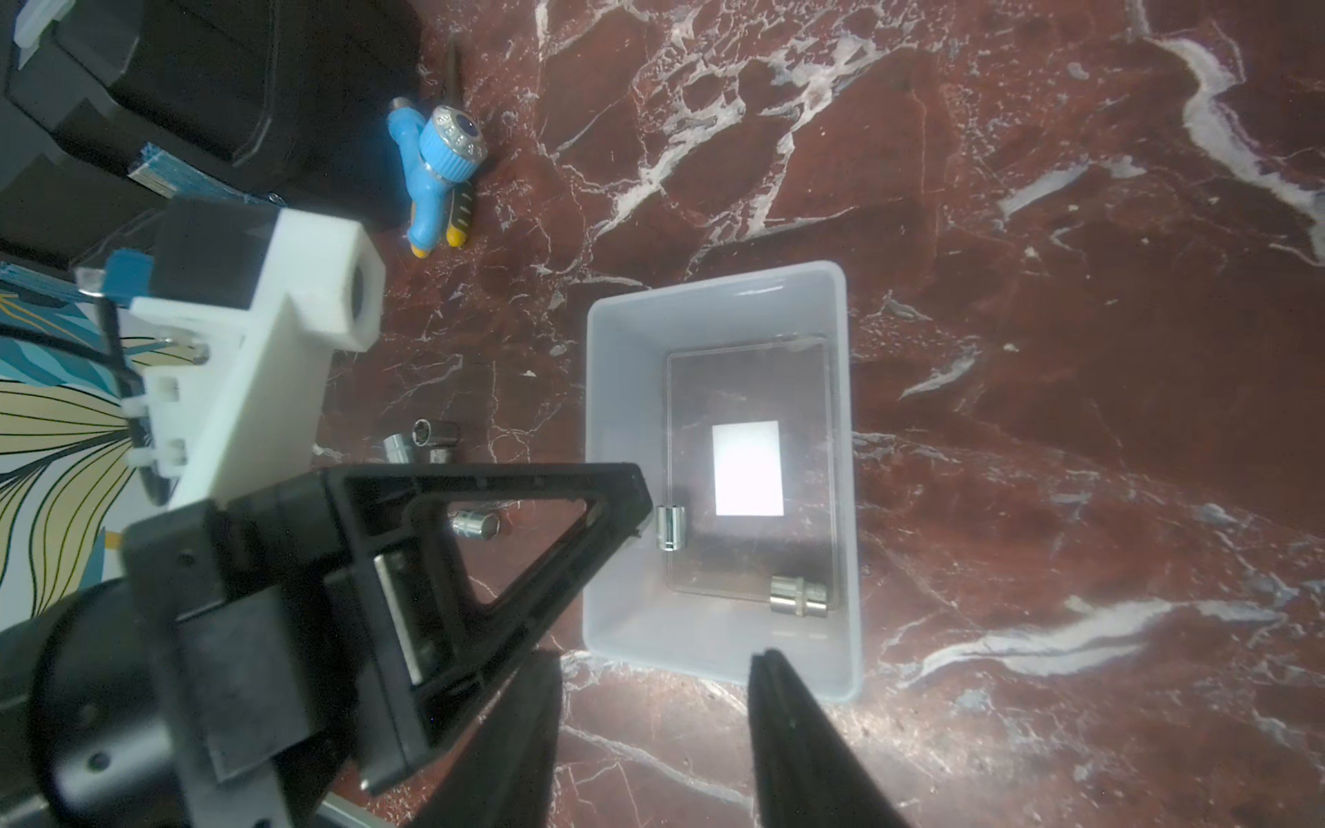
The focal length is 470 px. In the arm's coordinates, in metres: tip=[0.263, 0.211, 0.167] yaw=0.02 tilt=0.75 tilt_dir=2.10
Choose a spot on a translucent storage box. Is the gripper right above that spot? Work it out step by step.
Translucent storage box: pixel (720, 377)
Where the gripper would land: (782, 568)
Offset right in the picture ≈ -0.028 m
Offset up in the picture ≈ 0.093 m
Picture right, in the arm's axes = (cos(yaw), sin(yaw)) = (cos(0.02), sin(0.02)) = (1.000, 0.020)
Picture up, in the arm's axes = (-sin(yaw), cos(yaw)) = (-0.020, 1.000)
Move = offset right * picture right + offset up * picture up = -0.028 * (1.000, 0.020) + 0.093 * (-0.020, 1.000) = (-0.030, 0.092) m
New position = tip + move = (0.263, 0.211) + (-0.030, 0.092) = (0.233, 0.303) m
Length of the move = sqrt((-0.030)^2 + 0.092^2) = 0.097 m
Lined up (within 0.02 m)? 0.097 >= 0.02, so no
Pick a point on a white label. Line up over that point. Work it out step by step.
White label: pixel (747, 452)
Where the gripper would land: (782, 568)
Offset right in the picture ≈ -0.015 m
Offset up in the picture ≈ 0.054 m
Picture right, in the arm's axes = (cos(yaw), sin(yaw)) = (cos(0.02), sin(0.02)) = (1.000, 0.020)
Picture up, in the arm's axes = (-sin(yaw), cos(yaw)) = (-0.020, 1.000)
Move = offset right * picture right + offset up * picture up = -0.015 * (1.000, 0.020) + 0.054 * (-0.020, 1.000) = (-0.016, 0.054) m
New position = tip + move = (0.263, 0.211) + (-0.016, 0.054) = (0.247, 0.265) m
Length of the move = sqrt((-0.016)^2 + 0.054^2) = 0.056 m
Lined up to begin with (within 0.02 m)? 0.056 >= 0.02, so no
